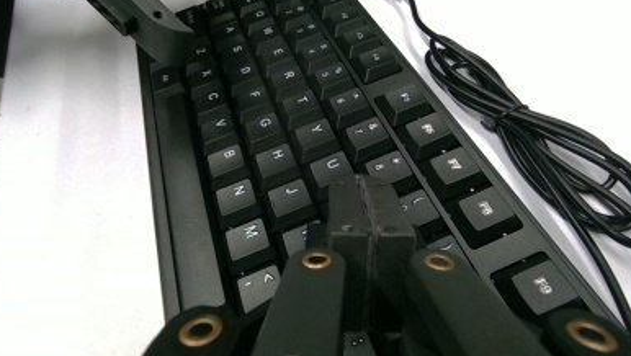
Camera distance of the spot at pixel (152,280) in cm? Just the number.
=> 14.6
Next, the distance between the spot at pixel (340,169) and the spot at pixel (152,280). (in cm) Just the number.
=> 8.9
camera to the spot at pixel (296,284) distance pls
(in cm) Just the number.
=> 6.2
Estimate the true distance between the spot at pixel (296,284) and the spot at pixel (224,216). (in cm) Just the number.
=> 8.0
